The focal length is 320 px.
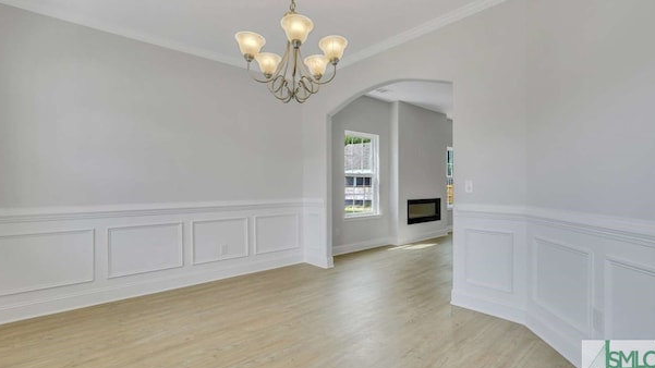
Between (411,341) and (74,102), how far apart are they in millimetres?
3818

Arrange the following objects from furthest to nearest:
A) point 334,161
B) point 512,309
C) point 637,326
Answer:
1. point 334,161
2. point 512,309
3. point 637,326

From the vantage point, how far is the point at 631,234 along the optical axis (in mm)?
1643

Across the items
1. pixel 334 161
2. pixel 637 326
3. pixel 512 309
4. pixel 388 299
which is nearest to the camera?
pixel 637 326

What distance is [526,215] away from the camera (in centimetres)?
259

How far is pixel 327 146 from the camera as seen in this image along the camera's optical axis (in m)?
4.60

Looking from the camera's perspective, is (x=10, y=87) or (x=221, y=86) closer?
(x=10, y=87)

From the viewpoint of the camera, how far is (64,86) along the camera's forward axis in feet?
10.4

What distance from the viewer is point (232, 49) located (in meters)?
3.97

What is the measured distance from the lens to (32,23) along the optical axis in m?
3.02

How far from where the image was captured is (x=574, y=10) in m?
2.12

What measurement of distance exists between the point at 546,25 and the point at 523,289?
213 centimetres

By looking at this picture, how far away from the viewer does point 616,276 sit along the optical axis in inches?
69.0

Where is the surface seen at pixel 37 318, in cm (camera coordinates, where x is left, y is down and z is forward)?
(267, 124, 297)

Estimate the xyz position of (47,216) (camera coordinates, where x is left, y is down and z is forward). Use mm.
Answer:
(2652, 307, 3062)

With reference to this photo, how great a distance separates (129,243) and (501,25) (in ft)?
14.2

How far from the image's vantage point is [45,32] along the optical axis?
308 centimetres

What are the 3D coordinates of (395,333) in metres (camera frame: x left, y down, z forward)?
(-0.55, 1.21, 2.52)

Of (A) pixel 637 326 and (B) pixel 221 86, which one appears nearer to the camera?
(A) pixel 637 326

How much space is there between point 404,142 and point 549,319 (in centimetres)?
468

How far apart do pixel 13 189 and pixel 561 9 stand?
4.75m

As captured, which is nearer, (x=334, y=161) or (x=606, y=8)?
(x=606, y=8)

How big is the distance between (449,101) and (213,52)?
4.64 metres
